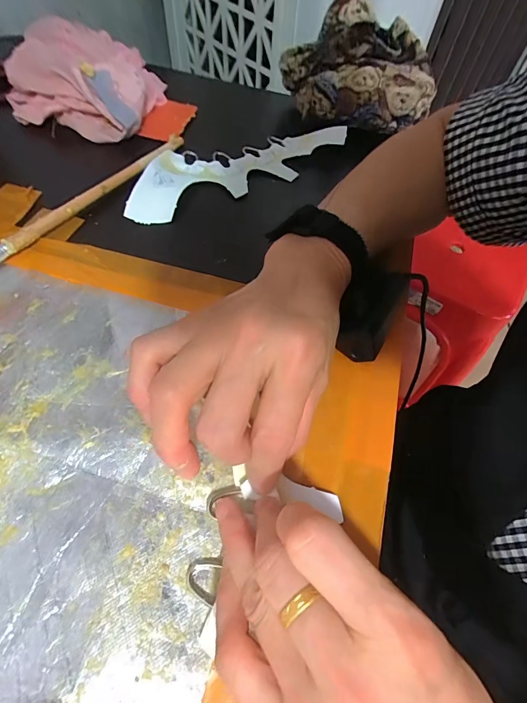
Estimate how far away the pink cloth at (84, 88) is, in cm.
37.4
